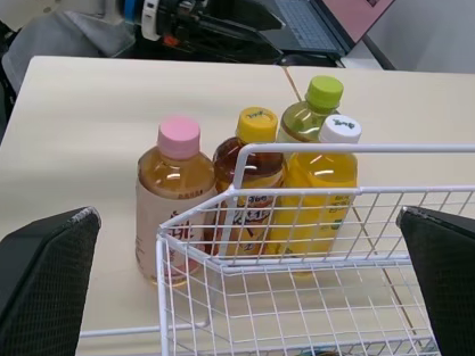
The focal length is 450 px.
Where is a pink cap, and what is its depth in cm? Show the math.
Location: (179, 134)
Edge pixels: (158, 137), (199, 137)
Apparent span = 199 - 158 = 41 px
Actual span ≈ 3.0 cm
Depth = focal length * actual span / apparent span = 450 * 3.0 / 41 = 32.9 cm
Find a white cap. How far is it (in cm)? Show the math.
Location: (342, 129)
Edge pixels: (321, 129), (361, 129)
Apparent span = 361 - 321 = 40 px
Actual span ≈ 3.1 cm
Depth = focal length * actual span / apparent span = 450 * 3.1 / 40 = 34.9 cm
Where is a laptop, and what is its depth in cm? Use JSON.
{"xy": [326, 24], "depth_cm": 123.1}
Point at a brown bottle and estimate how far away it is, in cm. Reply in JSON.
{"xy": [258, 121], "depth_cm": 34.8}
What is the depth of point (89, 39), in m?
0.934
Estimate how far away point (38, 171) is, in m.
0.496
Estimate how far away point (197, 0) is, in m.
0.372
